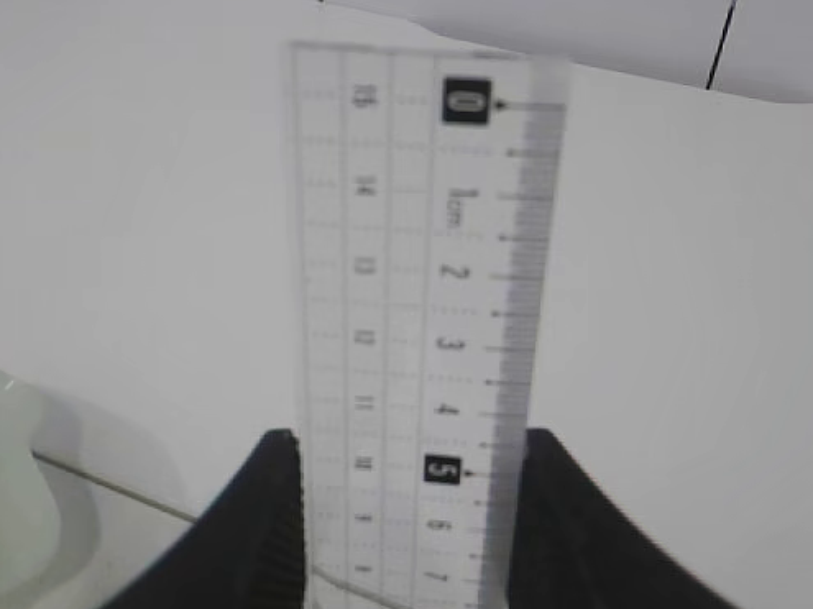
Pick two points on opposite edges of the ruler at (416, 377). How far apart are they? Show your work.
True size ≈ 2.9 cm
Opposite edges: (300, 371), (530, 384)
Apparent size = √((530 - 300)² + (384 - 371)²) = 230 px
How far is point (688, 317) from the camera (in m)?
0.469
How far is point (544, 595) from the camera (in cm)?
9.2
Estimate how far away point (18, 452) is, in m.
0.304
